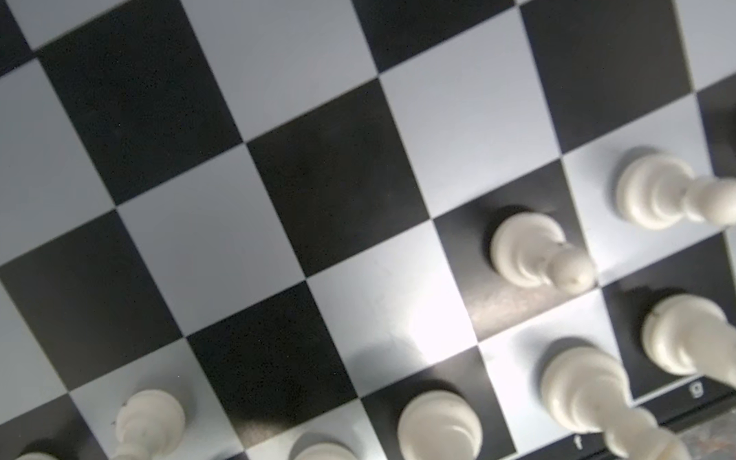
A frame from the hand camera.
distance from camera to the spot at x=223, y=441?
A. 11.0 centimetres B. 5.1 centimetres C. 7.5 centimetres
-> A. 11.0 centimetres
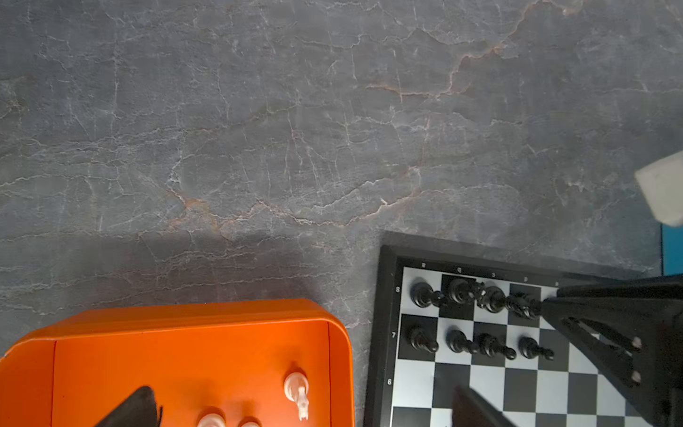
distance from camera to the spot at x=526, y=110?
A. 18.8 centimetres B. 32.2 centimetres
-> B. 32.2 centimetres
